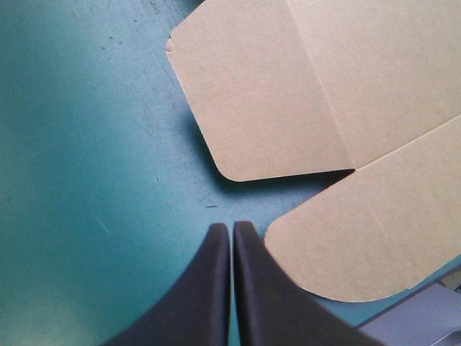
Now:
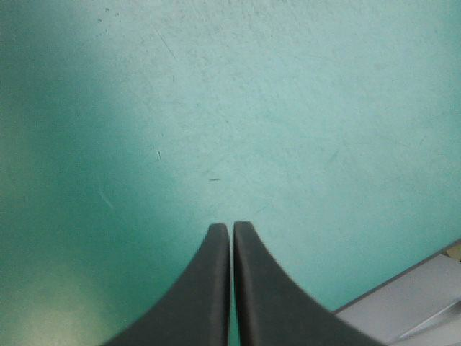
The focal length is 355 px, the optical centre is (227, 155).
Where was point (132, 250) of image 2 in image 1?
[128, 277]
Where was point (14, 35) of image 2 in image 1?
[18, 61]
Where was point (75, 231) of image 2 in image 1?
[71, 257]
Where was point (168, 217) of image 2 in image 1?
[165, 243]
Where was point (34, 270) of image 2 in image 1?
[28, 296]
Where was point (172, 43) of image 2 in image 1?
[173, 72]
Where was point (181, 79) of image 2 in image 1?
[181, 107]
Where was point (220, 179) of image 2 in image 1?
[216, 206]
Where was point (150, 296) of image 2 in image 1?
hidden
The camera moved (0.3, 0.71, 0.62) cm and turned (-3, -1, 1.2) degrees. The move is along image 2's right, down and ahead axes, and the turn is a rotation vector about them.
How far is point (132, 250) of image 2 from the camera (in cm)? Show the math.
Same point in image 1: (128, 277)
Lens distortion: small
Corrected for the turn = (128, 277) rotated by (3, 1, -1.2) degrees = (139, 258)
Shift in y = 258 − 250 = 8 px, too small to triangulate
Depth ≈ 27.2 cm
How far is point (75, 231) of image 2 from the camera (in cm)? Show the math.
Same point in image 1: (71, 257)
Lens distortion: small
Corrected for the turn = (71, 257) rotated by (3, 1, -1.2) degrees = (82, 240)
Shift in y = 240 − 231 = 9 px, too small to triangulate
Depth ≈ 27.4 cm
